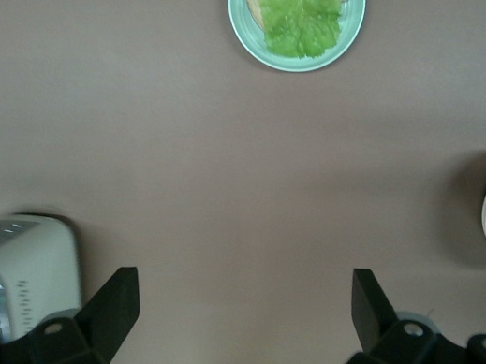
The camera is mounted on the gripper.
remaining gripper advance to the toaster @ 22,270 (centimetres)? 29.0 cm.
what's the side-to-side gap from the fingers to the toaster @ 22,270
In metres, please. My estimate is 0.306 m left.
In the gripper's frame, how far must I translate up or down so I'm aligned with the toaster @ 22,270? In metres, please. Move 0.115 m down.
